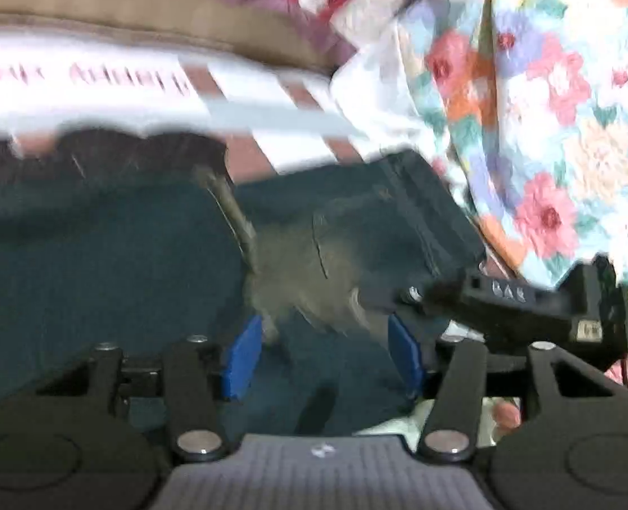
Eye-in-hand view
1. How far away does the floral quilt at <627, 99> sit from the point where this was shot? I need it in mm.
630 mm
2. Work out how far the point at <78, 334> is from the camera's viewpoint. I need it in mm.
220 mm
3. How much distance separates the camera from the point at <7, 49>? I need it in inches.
12.5 in
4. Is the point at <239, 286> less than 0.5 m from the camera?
yes
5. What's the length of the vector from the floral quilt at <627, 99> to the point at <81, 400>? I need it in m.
0.934 m
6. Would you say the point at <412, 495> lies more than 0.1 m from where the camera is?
no
